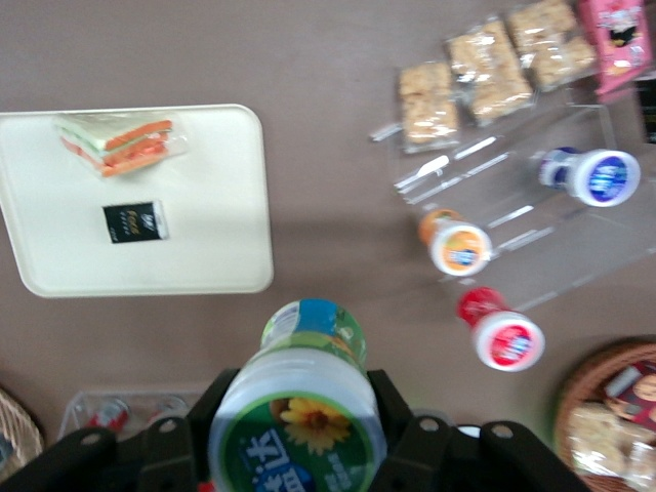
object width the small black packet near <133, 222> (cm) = 5.0
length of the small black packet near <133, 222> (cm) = 7.8
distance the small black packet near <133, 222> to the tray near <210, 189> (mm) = 114
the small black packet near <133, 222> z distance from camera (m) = 0.542
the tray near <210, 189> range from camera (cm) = 55.4
